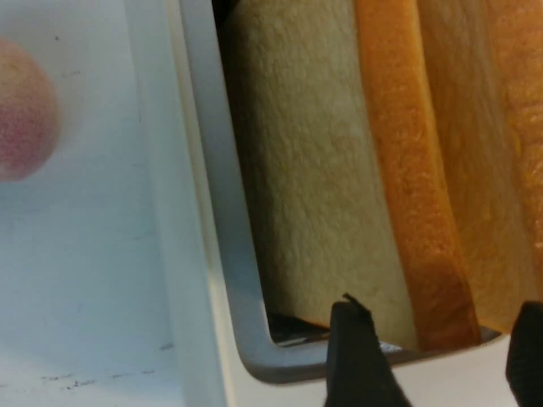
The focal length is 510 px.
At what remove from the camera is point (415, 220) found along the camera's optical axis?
0.117 meters

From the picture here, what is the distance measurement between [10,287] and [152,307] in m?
0.083

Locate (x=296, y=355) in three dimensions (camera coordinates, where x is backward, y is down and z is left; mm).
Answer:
(-165, 49, -8)

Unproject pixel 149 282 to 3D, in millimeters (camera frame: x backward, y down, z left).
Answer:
(-310, 49, 75)

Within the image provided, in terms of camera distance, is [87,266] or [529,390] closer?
[529,390]

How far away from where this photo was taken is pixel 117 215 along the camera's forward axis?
311mm

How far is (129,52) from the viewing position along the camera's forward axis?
1.072 ft

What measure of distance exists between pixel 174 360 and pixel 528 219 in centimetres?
23.6

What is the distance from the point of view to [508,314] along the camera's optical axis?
0.135 m

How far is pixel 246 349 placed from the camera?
16.0 cm

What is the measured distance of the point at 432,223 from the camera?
11.7 cm

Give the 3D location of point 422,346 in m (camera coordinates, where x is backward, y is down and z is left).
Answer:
(-0.116, 0.032, -0.033)

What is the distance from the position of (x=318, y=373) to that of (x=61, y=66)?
0.256 m

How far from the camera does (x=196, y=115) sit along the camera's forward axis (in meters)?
0.169

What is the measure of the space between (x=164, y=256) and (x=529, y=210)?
22.7 cm

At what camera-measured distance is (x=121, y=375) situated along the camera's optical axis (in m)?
0.299

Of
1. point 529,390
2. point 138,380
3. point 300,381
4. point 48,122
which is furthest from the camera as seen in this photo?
point 138,380

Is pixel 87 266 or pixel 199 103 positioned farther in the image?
pixel 87 266

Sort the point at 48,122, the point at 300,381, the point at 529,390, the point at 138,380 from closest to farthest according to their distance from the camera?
the point at 529,390
the point at 300,381
the point at 48,122
the point at 138,380

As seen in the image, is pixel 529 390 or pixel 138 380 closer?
pixel 529 390

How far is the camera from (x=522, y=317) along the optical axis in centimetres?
11.2

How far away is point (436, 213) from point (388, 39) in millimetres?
42

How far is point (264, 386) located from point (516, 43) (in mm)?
115
